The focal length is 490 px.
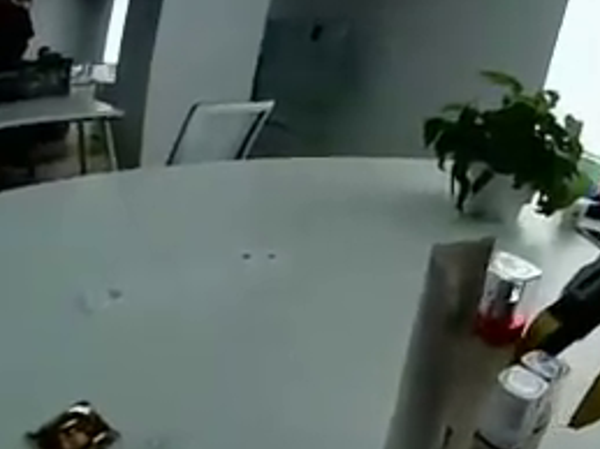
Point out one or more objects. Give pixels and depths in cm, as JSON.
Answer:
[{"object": "white table", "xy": [209, 297], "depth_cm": 55.7}, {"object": "potted plant", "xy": [510, 140], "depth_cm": 94.8}, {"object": "tall white tube", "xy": [436, 362], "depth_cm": 25.4}]

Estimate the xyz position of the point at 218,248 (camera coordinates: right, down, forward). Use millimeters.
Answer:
(-117, 31, 699)

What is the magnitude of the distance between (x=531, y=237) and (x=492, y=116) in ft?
0.929

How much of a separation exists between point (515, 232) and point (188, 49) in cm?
239.0

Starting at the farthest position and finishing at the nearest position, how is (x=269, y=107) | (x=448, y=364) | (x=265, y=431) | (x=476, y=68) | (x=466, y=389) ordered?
1. (x=476, y=68)
2. (x=269, y=107)
3. (x=265, y=431)
4. (x=466, y=389)
5. (x=448, y=364)

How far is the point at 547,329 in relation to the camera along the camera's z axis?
0.284 meters

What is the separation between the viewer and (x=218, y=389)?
39.8 centimetres

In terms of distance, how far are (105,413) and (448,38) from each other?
114.25 inches

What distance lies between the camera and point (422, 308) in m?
0.245

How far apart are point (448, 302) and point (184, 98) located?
9.472 feet

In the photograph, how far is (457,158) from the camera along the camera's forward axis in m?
1.039

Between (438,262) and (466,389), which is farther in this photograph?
(466,389)

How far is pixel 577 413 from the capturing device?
0.242m

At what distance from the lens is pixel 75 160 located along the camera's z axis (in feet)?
11.854

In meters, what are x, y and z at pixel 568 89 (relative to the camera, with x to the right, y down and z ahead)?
(1.363, -0.804, 2.288)

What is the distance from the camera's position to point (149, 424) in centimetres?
34.9

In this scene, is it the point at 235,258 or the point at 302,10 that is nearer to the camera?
the point at 235,258

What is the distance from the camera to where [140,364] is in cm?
42.3
